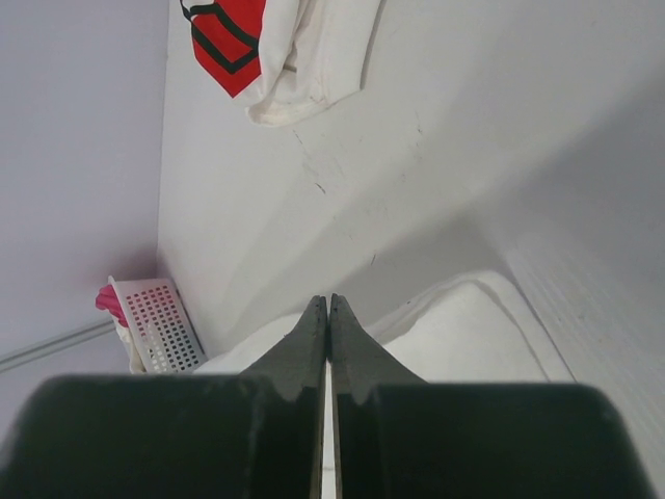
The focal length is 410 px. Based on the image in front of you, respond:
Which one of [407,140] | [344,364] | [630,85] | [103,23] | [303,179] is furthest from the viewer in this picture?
[103,23]

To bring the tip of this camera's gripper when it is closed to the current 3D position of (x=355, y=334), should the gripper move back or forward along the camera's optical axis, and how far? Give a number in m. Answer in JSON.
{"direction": "back", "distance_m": 0.046}

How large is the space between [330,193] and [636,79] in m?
0.192

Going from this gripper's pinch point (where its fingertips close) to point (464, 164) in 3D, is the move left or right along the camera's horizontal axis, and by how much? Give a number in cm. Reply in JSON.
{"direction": "right", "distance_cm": 6.6}

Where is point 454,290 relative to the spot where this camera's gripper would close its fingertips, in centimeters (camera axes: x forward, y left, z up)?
(8.0, -7.0, -0.2)

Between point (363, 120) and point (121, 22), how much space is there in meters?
0.322

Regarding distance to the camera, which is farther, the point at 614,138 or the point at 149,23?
the point at 149,23

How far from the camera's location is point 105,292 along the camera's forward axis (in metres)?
0.769

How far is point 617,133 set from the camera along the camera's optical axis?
14.5 cm

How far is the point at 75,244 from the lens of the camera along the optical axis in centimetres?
67.1

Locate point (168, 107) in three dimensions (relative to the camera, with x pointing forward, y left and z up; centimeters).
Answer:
(51.9, 21.3, 19.0)

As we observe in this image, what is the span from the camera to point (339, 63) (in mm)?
233

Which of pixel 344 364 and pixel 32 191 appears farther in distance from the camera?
pixel 32 191

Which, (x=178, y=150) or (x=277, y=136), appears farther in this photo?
(x=178, y=150)

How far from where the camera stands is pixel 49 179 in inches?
20.66

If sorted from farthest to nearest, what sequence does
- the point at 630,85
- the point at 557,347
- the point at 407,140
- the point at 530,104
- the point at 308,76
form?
the point at 308,76
the point at 407,140
the point at 557,347
the point at 530,104
the point at 630,85

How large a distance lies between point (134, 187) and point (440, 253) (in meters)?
0.557

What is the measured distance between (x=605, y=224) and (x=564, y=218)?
1.5 cm

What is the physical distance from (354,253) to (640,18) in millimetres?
199

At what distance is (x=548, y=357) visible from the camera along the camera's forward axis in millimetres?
194

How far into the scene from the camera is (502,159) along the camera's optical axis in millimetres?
183

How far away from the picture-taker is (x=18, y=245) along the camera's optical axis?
597 mm

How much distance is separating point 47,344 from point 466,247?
1036 millimetres

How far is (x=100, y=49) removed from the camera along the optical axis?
16.46 inches

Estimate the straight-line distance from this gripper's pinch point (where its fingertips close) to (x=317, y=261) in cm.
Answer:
19.2

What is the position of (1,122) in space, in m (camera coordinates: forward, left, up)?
(0.426, 0.352, 0.141)

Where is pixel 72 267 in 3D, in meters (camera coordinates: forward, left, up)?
(0.721, 0.469, -0.022)
